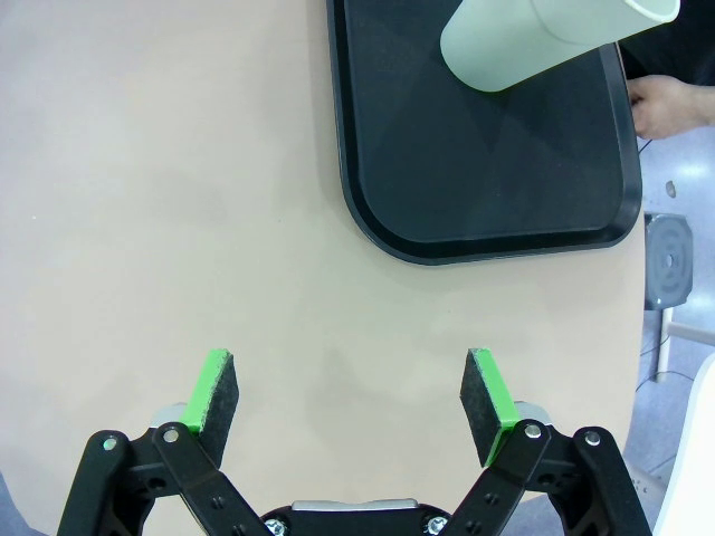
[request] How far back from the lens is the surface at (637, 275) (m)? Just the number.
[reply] 0.315
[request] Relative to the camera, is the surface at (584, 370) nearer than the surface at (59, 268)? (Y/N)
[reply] N
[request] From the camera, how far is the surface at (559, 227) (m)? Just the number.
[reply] 0.291
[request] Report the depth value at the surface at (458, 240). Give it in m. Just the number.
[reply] 0.276
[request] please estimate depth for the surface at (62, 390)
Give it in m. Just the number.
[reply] 0.238
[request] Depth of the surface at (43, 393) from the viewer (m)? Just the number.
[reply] 0.235
